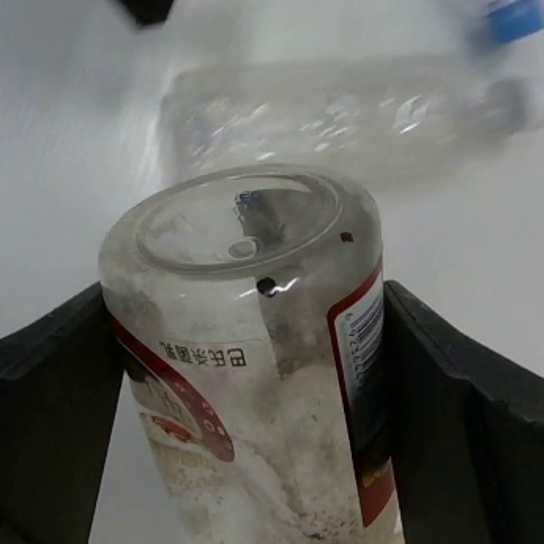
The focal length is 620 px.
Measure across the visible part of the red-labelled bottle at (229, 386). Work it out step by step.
True span ≈ 5.1 cm
Edges: (132, 392), (381, 377)
Span in the image = √((381 − 132)² + (392 − 377)²) = 249 px
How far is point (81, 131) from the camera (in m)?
0.320
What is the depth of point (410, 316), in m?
0.117
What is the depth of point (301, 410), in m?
0.115
